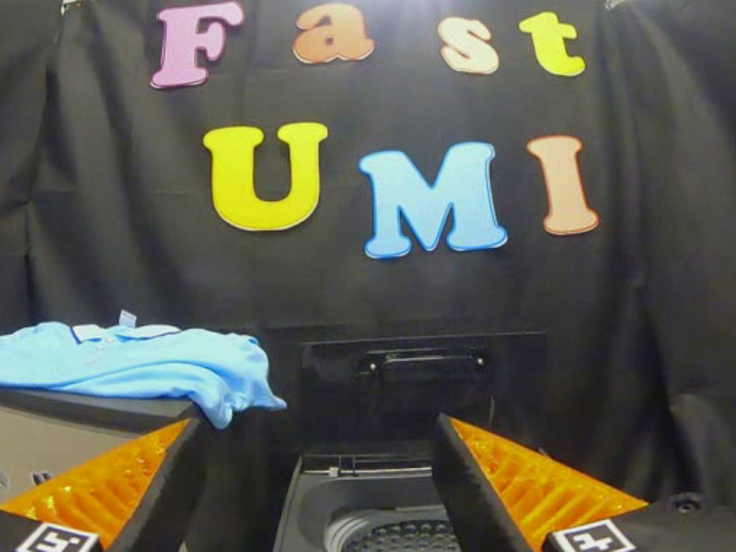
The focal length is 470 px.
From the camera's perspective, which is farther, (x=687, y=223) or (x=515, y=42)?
(x=515, y=42)

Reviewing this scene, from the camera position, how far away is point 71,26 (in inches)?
40.06

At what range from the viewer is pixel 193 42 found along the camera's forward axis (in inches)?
44.50

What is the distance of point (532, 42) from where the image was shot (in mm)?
1210

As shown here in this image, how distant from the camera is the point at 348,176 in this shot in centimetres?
118.0

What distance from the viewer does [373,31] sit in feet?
3.93

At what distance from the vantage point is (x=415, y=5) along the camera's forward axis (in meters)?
1.21

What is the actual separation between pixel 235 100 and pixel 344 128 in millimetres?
310

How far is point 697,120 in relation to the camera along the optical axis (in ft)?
3.12

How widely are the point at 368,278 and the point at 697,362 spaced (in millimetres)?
876

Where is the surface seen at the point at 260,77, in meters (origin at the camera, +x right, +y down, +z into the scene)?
(-0.290, -0.623, 1.171)

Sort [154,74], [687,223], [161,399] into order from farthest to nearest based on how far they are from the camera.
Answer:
[154,74] → [687,223] → [161,399]

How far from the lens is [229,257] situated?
3.778ft

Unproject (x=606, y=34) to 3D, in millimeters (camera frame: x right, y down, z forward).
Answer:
(806, -875, 1212)

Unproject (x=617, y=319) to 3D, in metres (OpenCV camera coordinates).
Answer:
(0.685, 0.147, 1.169)

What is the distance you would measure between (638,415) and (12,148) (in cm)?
189.8

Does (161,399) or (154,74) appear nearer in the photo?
(161,399)

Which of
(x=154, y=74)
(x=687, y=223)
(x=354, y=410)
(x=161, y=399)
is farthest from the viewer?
(x=154, y=74)

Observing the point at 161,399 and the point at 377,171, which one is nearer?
the point at 161,399

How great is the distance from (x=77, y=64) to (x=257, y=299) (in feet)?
3.02

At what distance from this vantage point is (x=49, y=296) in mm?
975

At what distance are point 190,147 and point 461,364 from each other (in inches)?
36.71

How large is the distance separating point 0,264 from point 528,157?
1360 millimetres
